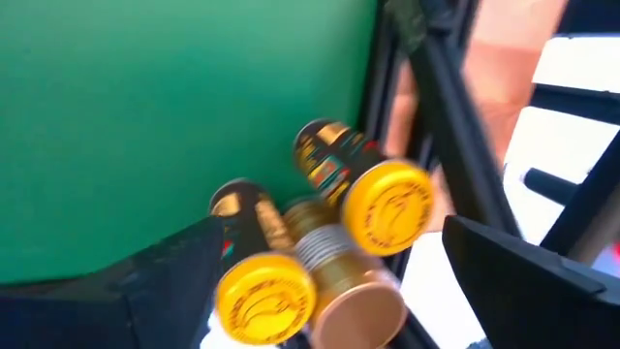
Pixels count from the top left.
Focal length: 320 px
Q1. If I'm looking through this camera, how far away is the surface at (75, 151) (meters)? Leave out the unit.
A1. 0.206

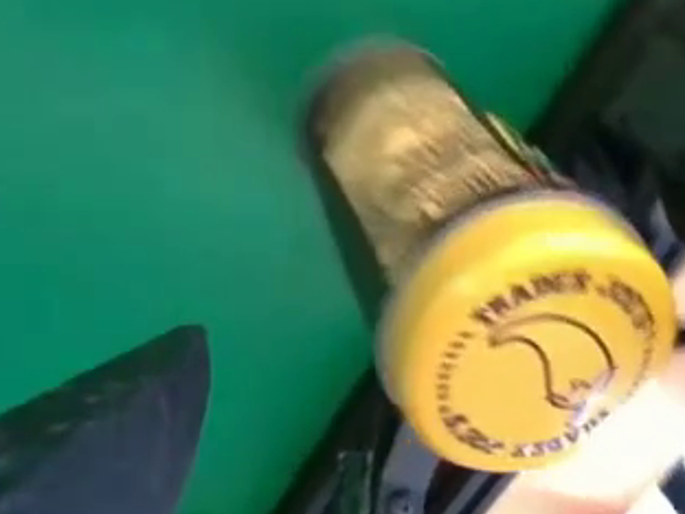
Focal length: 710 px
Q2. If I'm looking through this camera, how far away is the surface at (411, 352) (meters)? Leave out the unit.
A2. 0.120

